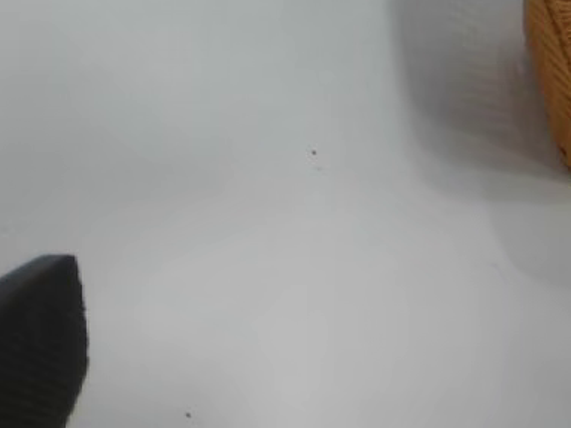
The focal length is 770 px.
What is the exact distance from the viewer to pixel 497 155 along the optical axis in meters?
0.464

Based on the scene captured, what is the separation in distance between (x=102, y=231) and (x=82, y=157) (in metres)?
0.054

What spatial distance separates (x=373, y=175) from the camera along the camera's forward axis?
17.86 inches

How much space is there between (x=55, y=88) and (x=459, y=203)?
25.6cm

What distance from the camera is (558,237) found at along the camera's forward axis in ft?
1.413

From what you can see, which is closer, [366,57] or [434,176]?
[434,176]

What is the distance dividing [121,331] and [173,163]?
0.106 metres

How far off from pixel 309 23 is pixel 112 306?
0.238 metres

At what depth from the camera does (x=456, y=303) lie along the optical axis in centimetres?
40.7

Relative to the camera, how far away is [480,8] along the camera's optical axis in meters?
0.539

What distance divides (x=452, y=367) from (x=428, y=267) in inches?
2.24

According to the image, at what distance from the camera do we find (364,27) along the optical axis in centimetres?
52.5

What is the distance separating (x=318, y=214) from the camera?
0.438m

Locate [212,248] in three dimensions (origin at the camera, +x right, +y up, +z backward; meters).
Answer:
(-0.039, -0.018, -0.424)

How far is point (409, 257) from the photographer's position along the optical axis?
0.423 metres

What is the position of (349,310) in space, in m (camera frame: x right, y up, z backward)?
(0.033, -0.050, -0.403)

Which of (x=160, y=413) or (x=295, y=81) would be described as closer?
(x=160, y=413)

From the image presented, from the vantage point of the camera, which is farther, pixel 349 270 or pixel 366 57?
pixel 366 57

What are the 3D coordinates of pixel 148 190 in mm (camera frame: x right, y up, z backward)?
(-77, 14, -445)

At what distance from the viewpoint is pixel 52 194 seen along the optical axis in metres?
0.443

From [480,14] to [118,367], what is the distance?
34.2 centimetres

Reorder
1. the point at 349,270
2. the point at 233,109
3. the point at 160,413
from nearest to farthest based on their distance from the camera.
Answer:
the point at 160,413, the point at 349,270, the point at 233,109

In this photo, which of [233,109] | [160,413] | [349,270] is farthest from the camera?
[233,109]
